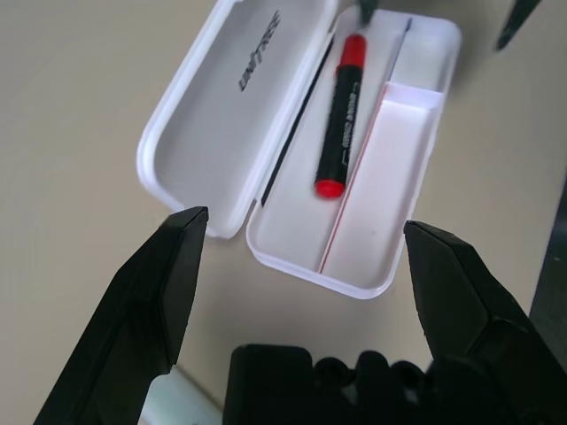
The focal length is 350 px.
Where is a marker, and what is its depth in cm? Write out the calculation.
Location: (335, 157)
Opposite edges: (329, 114), (356, 118)
Size in pixels = sqrt((356 - 329)^2 + (118 - 114)^2) = 27 px
Real size ≈ 1.7 cm
Distance = focal length * real size / size in pixels = 350 * 1.7 / 27 = 22.0 cm
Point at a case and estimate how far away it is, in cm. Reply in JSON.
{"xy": [231, 142], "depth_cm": 18.6}
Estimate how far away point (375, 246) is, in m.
0.20
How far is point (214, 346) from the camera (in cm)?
19.1
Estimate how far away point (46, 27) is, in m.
0.31
